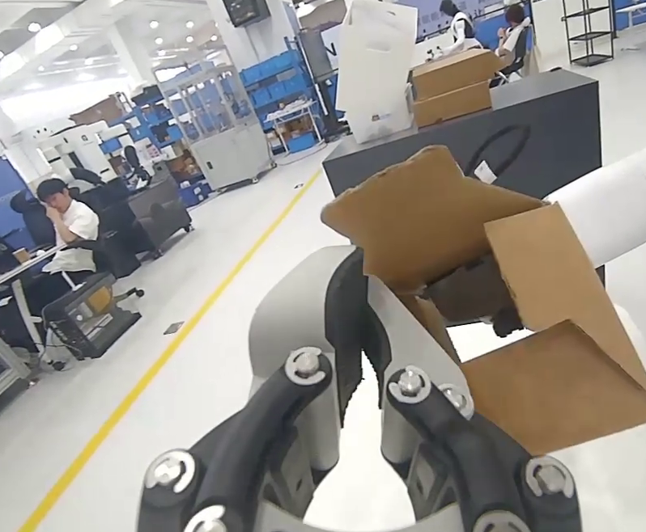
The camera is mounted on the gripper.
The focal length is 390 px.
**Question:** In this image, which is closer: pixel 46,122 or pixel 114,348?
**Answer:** Pixel 114,348.

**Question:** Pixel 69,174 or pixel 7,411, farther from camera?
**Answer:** Pixel 69,174.

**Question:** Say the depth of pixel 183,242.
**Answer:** 455 cm.

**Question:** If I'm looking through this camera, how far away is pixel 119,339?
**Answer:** 284 cm.

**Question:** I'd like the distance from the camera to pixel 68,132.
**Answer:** 413 cm.

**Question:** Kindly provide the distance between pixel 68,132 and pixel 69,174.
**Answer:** 50 cm.

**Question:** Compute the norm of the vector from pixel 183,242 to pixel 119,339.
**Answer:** 189 cm.

